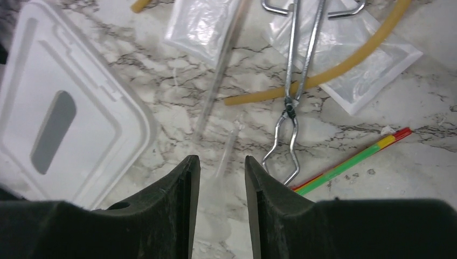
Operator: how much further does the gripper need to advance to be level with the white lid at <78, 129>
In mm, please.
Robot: 109 mm
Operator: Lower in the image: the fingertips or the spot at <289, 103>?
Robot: the fingertips
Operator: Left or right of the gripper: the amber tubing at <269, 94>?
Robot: right
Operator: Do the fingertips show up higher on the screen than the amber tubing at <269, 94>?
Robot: no
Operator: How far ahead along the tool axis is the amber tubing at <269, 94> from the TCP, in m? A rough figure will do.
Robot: 0.07 m
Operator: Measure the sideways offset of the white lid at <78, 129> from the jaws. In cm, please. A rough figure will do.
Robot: 19 cm to the left
